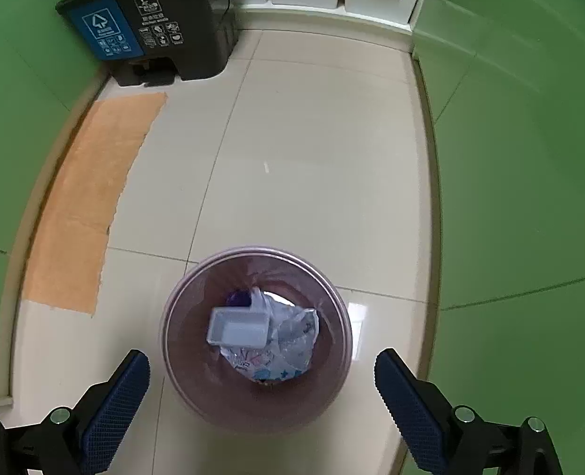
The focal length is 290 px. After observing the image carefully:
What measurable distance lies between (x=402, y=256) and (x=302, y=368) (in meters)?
0.295

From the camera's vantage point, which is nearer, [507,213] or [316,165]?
[507,213]

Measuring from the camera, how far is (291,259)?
311mm

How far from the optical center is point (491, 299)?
297mm

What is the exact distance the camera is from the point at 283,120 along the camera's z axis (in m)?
0.629

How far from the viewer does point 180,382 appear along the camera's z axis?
0.274 metres

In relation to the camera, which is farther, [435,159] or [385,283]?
[435,159]

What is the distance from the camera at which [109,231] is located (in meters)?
0.540

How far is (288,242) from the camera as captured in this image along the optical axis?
53.6 cm

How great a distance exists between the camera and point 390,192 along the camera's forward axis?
1.888 feet

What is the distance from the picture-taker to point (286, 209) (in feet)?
1.827

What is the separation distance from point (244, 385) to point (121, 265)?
1.143 feet

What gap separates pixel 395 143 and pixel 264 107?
317 millimetres

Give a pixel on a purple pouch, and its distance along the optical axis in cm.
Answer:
(238,297), 41.0 cm

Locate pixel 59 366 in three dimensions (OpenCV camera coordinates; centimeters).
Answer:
(-51.8, 27.4, 43.9)

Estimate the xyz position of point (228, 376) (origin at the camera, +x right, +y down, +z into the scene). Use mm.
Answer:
(-98, 216, 404)

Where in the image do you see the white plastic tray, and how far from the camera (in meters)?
[238,327], 0.401 meters

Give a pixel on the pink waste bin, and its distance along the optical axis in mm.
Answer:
(185, 380), 287 mm

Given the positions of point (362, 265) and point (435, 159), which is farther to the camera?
point (435, 159)

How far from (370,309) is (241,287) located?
244 mm
